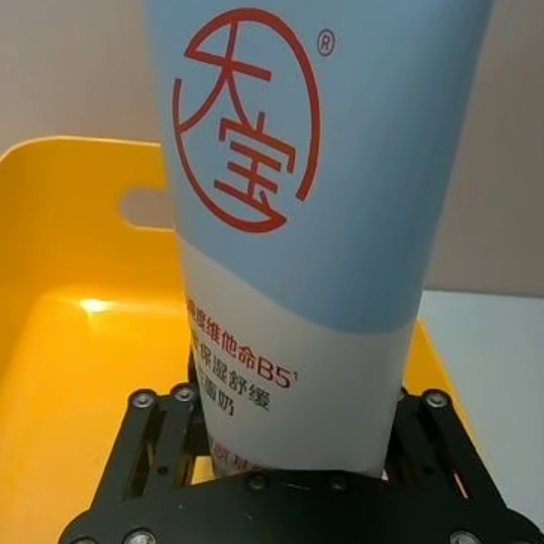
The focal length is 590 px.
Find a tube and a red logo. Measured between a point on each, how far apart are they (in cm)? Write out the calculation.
Tube: pixel (318, 6), depth ≈ 7.0 cm
Red logo: pixel (266, 163), depth ≈ 8.3 cm
Gap across the image ≈ 1.8 cm
Depth gap = 8.3 - 7.0 = 1.3 cm
Distance = sqrt(gap across the image^2 + depth gap^2) = sqrt(1.8^2 + 1.3^2) = 2.2 cm
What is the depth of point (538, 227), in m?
0.445
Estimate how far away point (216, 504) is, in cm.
11.6
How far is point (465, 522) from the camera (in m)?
0.114
